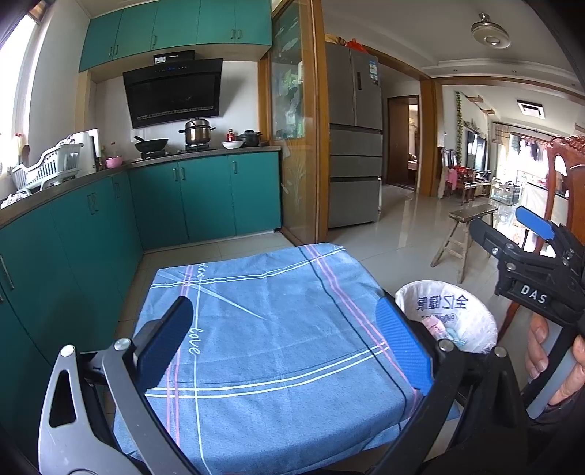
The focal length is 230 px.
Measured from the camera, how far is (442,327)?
1.428ft

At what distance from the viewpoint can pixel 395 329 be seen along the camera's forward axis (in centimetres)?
8.9

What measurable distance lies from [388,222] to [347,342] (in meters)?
2.28

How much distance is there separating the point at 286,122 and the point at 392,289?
1.49 metres

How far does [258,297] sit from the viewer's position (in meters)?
0.48

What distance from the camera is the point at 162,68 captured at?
4.321 feet

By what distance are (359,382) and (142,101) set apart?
2.35 meters

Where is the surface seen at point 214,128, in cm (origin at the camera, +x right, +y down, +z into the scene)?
(-68.2, -105.7, 198.7)

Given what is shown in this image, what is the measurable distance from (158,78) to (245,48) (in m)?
0.83

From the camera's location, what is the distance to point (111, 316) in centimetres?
83.8

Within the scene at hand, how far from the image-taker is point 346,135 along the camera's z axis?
1.83m

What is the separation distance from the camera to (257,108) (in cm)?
210.0

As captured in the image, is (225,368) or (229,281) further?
(229,281)

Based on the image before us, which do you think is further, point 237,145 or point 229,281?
point 237,145

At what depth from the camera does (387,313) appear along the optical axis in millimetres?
100

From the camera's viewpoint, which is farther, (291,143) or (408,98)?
(408,98)

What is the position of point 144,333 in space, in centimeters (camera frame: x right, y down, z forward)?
(-5.7, 4.1, 7.4)
